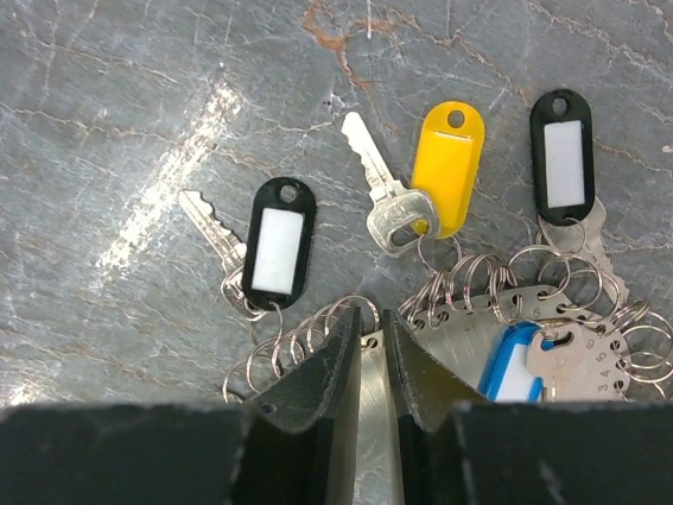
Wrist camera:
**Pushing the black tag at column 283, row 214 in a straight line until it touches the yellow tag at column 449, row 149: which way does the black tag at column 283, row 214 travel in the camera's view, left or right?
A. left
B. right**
B

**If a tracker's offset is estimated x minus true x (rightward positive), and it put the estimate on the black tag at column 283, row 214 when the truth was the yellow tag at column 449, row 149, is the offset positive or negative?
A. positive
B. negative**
B

